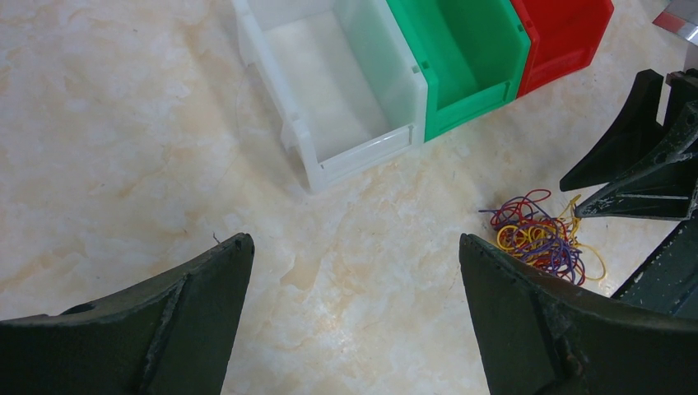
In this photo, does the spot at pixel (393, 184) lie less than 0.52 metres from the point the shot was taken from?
yes
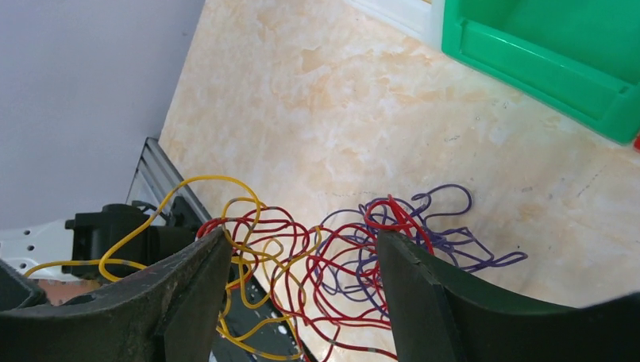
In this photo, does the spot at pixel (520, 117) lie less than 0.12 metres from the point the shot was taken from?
no
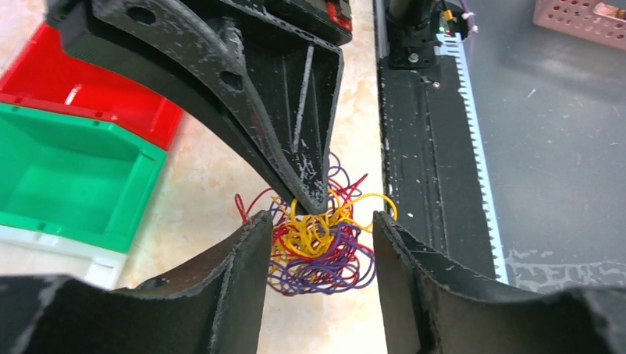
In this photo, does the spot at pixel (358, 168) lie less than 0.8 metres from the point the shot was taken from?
yes
